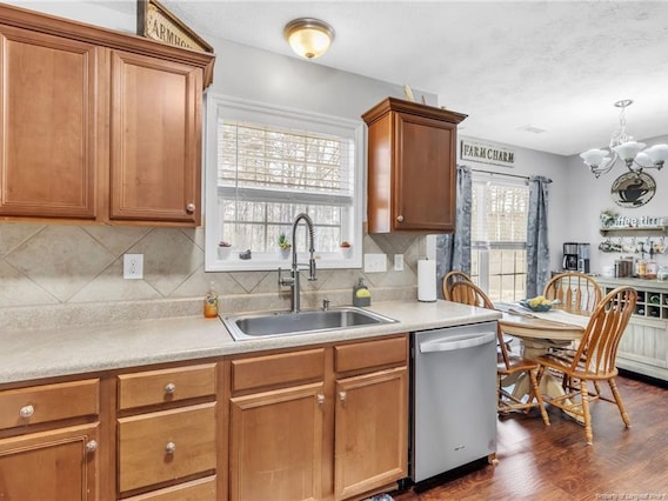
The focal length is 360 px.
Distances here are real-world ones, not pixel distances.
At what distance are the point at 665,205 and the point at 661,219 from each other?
0.16 m

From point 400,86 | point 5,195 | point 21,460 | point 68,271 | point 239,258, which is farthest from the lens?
point 400,86

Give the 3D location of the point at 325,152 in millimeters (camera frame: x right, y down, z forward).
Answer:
(-57, -659, 2421)

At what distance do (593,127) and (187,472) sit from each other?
4241 millimetres

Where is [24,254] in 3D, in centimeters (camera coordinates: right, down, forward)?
(-141, 2, 170)

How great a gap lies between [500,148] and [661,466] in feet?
10.2

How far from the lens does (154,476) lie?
1355mm

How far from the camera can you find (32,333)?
1619mm

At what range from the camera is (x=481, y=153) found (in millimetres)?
3924

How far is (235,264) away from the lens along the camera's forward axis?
6.95 ft

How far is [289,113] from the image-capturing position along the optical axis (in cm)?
226

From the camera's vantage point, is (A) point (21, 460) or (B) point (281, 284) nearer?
(A) point (21, 460)

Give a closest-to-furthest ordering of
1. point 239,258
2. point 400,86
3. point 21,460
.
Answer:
point 21,460
point 239,258
point 400,86

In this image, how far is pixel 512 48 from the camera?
2.13 meters

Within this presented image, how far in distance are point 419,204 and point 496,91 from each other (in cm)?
124

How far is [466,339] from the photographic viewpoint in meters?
1.92

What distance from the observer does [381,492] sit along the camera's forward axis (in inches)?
71.5

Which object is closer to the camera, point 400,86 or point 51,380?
point 51,380

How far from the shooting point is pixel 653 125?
11.0ft

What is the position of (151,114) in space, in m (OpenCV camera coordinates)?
(-0.81, -0.60, 1.63)

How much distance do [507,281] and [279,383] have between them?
11.4 feet

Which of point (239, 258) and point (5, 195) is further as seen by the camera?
point (239, 258)

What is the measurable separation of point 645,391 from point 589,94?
2663 millimetres
